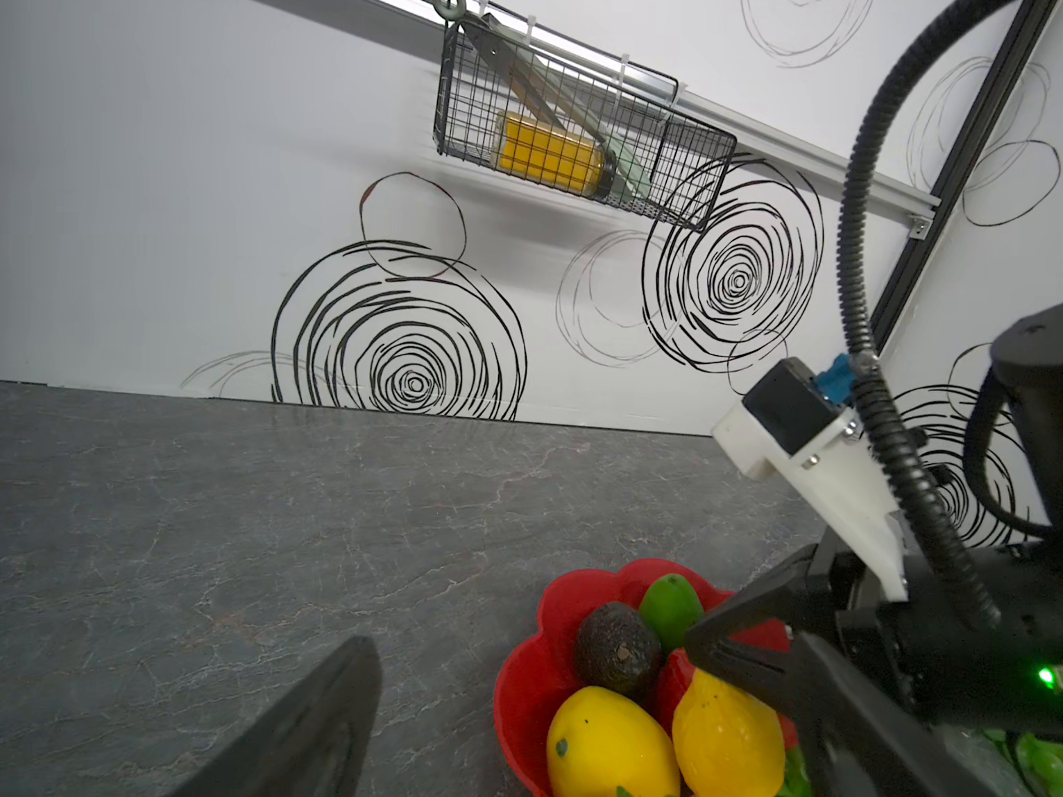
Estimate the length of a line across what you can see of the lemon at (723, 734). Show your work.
Actual size ≈ 5.3 cm
Edge pixels: (673, 734), (782, 734)
Size in the image = 782 − 673 = 109 px
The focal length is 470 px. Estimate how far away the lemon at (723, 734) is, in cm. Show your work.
Distance from the camera = focal length × actual size ÷ size in the image = 470 × 5.3 ÷ 109 = 22.9 cm
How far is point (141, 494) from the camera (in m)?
0.379
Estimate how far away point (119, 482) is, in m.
0.384
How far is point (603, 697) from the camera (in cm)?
25.6
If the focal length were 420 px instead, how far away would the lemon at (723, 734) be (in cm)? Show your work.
Distance from the camera = focal length × actual size ÷ size in the image = 420 × 5.3 ÷ 109 = 20.4 cm
